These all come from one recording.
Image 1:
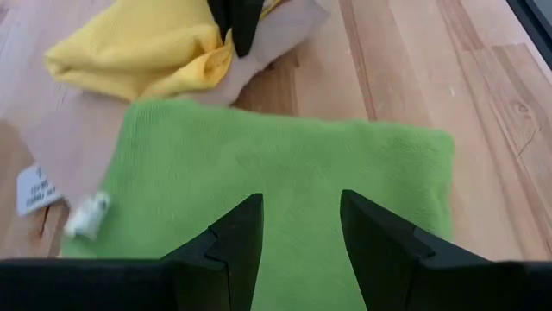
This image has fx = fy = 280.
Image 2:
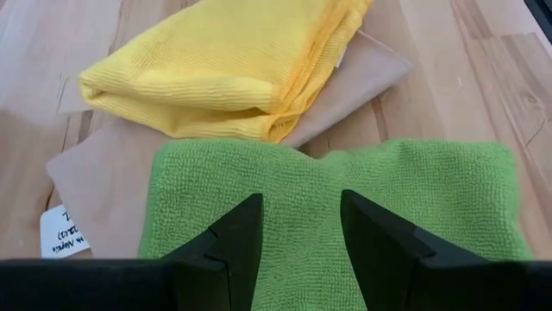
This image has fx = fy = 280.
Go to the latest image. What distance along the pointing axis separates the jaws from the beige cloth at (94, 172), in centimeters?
9.6 cm
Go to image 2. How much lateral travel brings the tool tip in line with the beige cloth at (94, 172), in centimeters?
14.9 cm left
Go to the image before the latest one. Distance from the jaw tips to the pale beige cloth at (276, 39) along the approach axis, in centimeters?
14.9 cm
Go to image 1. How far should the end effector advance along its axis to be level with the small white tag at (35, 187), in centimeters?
9.5 cm
